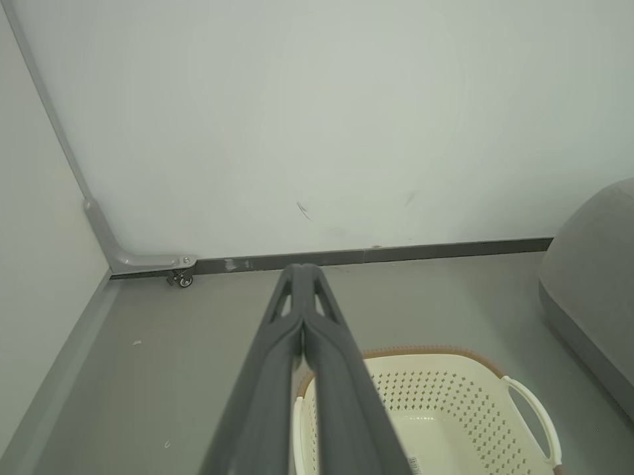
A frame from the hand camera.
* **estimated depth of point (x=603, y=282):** 546 mm
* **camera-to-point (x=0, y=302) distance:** 493 mm
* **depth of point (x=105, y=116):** 695 mm
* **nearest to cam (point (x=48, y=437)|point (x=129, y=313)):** point (x=48, y=437)
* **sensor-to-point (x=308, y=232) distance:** 898 mm
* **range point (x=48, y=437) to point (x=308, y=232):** 710 mm
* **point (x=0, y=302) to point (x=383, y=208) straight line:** 820 mm
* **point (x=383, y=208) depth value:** 871 mm
